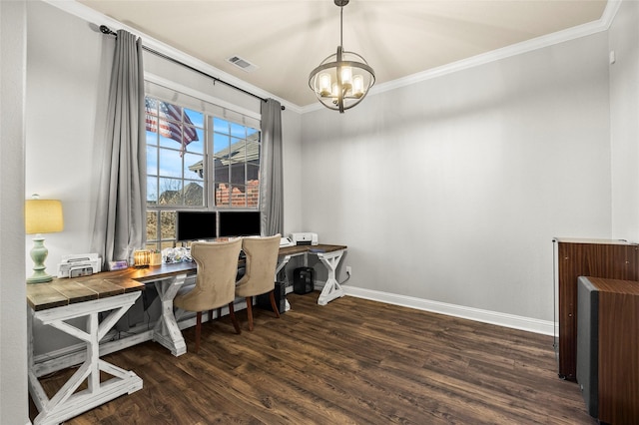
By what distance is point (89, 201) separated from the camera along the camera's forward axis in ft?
7.90

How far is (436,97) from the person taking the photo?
344cm

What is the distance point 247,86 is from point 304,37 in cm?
127

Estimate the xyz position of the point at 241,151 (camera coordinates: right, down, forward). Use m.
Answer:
(-1.04, -0.81, 3.81)

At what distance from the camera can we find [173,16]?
8.13 ft

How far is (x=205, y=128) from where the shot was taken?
336 centimetres

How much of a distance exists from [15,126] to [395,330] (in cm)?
323

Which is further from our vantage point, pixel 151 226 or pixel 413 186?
pixel 413 186

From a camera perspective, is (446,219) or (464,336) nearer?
(464,336)

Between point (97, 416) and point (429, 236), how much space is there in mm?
3333

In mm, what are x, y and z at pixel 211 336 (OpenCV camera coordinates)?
(-1060, 1217, 2816)

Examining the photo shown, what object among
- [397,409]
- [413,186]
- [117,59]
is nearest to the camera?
[397,409]

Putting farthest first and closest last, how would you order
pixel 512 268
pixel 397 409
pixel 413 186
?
pixel 413 186
pixel 512 268
pixel 397 409

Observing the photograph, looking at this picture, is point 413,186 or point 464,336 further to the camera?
point 413,186

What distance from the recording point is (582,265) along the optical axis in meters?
2.04

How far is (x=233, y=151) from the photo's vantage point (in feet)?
12.2

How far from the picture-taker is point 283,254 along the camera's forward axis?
3.49 meters

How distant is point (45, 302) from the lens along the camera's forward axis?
157 cm

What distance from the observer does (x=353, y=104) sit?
94.4 inches

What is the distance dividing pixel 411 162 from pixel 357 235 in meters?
1.24

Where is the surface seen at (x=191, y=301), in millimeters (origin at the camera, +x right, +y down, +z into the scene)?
(-1130, 787, 2535)

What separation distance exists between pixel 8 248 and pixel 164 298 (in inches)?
48.6

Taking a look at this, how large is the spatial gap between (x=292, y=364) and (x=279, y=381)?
9.5 inches
